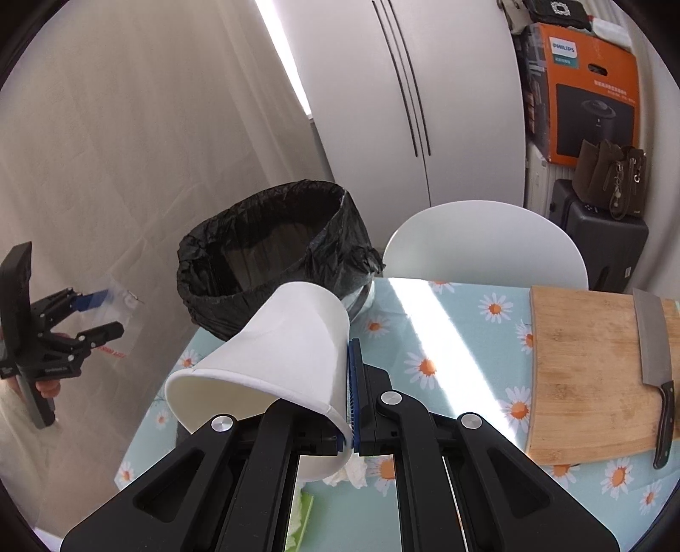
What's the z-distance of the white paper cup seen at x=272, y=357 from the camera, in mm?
86
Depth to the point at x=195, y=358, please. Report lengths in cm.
43.1
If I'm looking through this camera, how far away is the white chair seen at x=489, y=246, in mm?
405
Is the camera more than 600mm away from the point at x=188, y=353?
no
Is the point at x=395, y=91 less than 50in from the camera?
yes
